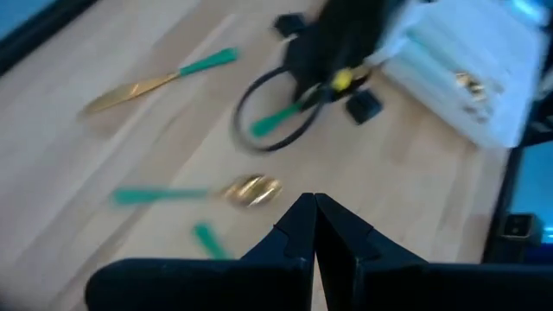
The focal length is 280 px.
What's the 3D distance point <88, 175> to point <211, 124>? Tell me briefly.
Roughly 16.2cm in a straight line.
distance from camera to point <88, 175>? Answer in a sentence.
Its depth is about 33.5cm.
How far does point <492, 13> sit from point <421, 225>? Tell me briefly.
About 47.3cm, straight-line.
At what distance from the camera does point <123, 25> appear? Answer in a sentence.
That's 39.7cm.
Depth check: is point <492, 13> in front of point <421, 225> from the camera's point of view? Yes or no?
no
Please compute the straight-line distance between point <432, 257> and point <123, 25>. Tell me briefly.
Roughly 57.2cm in a straight line.
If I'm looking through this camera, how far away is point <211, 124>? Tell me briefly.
39.1cm or so.
